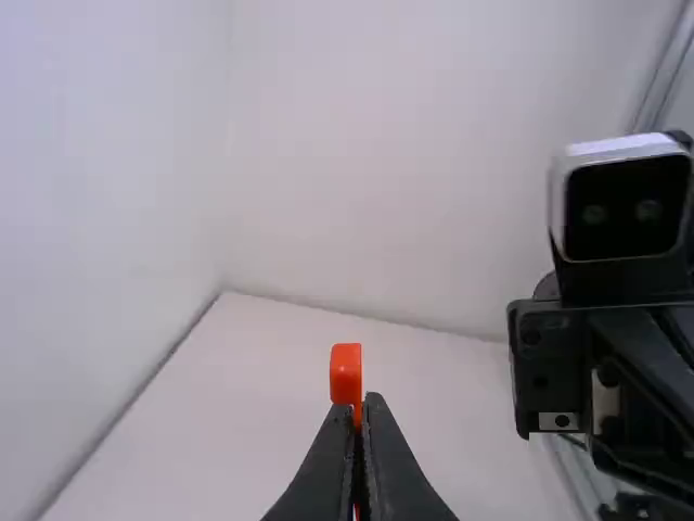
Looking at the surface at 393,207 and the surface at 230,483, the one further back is the surface at 393,207.
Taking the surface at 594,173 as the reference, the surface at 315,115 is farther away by 0.679 m.
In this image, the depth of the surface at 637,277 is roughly 0.170 m.
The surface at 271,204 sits 0.908 m from the camera.
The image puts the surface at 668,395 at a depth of 0.126 m.
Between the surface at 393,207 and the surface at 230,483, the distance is 0.583 m.
